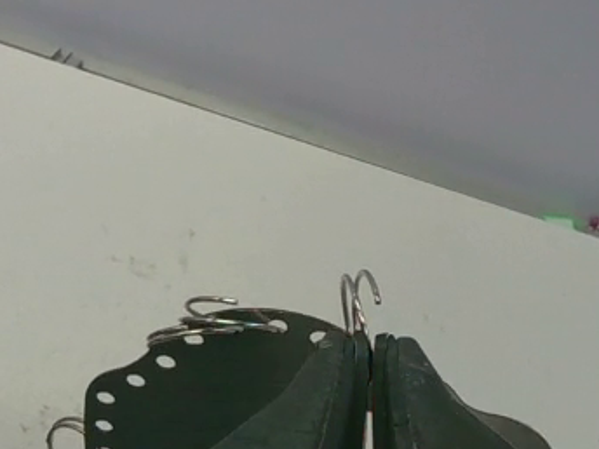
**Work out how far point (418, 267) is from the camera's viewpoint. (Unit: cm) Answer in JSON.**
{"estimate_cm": 68.0}

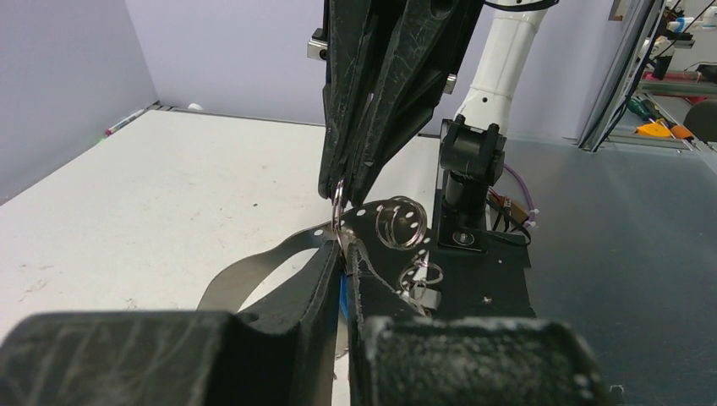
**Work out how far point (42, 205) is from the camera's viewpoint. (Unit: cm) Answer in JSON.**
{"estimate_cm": 60.5}

